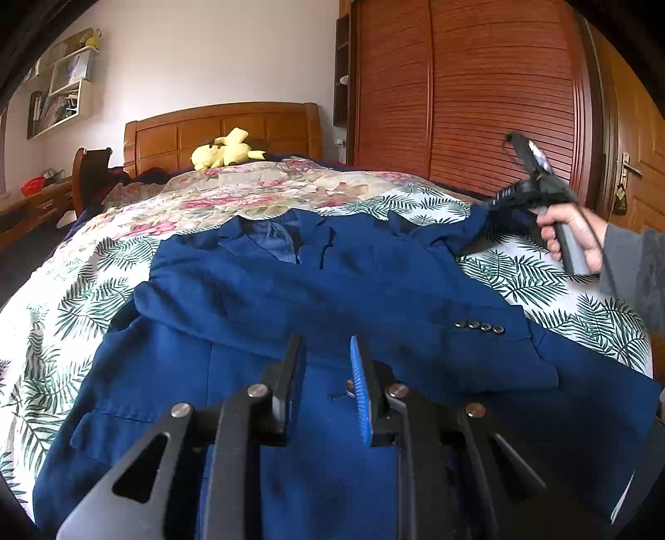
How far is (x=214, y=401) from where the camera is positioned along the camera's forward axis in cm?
15.2

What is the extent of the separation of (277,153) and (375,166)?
0.73 m

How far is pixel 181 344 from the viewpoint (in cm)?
19.8

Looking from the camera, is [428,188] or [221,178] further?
[221,178]

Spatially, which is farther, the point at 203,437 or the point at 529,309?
the point at 529,309

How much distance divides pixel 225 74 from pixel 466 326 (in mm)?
2065

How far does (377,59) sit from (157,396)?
1.73 m

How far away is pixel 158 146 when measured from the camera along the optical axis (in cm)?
126.6

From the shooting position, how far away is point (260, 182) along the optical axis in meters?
1.19

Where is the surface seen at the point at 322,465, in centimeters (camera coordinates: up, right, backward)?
(-10.5, -0.4, -11.3)

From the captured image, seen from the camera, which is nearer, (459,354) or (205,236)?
(459,354)

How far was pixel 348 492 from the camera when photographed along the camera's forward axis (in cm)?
9.7

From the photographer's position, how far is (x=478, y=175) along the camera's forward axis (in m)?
0.80

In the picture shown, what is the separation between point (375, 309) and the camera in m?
0.26

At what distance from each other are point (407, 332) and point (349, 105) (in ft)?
5.49

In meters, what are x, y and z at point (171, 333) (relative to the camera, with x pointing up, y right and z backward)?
(-0.055, -0.153, -0.208)

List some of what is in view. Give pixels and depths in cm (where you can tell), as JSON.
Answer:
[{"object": "dark blue suit jacket", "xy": [333, 299], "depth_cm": 27.8}, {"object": "floral quilt", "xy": [258, 187]}, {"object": "leaf-print sheet", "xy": [540, 278], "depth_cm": 32.3}, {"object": "nightstand", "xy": [33, 204]}, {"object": "yellow plush toy", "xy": [225, 150], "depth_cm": 136.3}, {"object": "wooden wardrobe", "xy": [478, 92], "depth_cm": 65.6}]

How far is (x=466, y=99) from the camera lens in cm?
72.3
